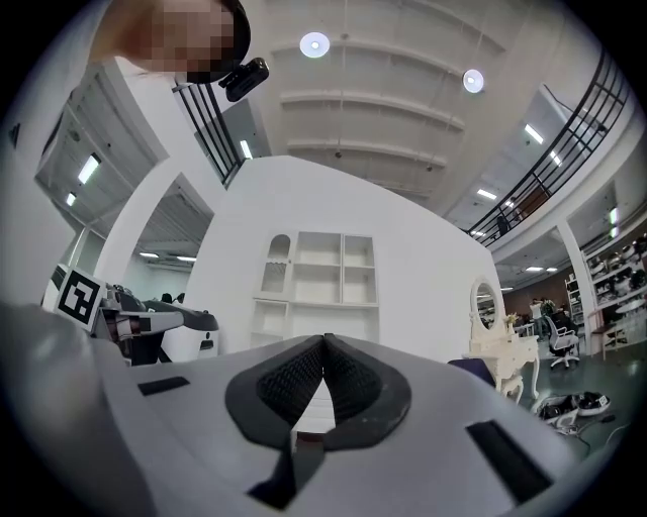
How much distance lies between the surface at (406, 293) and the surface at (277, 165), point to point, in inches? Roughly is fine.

approximately 99 in

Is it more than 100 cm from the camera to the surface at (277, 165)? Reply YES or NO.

YES

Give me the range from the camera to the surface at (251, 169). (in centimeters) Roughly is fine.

approximately 212 cm

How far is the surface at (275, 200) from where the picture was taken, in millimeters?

approximately 1793 mm

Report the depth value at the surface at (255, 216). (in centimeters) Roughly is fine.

approximately 169 cm

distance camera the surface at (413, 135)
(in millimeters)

approximately 3562 mm

